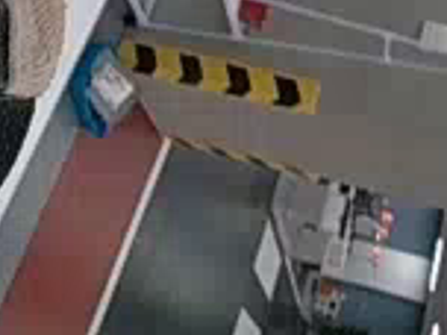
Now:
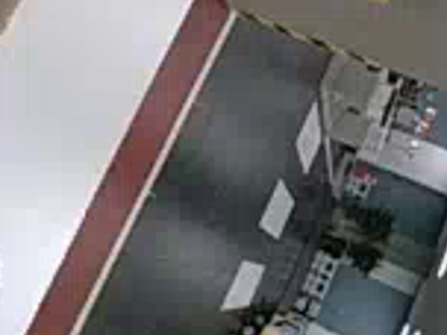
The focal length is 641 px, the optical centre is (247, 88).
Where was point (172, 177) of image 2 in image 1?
[115, 324]
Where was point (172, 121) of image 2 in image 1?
[111, 262]
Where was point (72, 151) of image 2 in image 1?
out of view
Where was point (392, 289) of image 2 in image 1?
out of view
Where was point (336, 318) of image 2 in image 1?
out of view
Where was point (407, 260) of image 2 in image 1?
out of view
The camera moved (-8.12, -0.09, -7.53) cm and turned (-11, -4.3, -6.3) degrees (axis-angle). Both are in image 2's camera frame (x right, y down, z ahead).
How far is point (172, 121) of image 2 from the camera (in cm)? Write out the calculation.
In image 1: (111, 262)
Lens distortion: small
With the camera's turn undone = (111, 262) rotated by (11, 4.3, 6.3) degrees = (153, 121)
Shift in x = 153 - 172 = -19 px
Pixels from centre = 153 - 247 = -94 px
Depth = (focal length * move right - pixels from centre * move ahead) / shift = (641 * (-8.12) - (-94) * (-7.53)) / (-19) = (-5204.92 - 707.82) / (-19) = -5912.74 / (-19) = 311.2 cm
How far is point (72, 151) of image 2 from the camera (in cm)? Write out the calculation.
In image 1: out of view, so can't triangulate
Estimated depth: about 53.3 cm
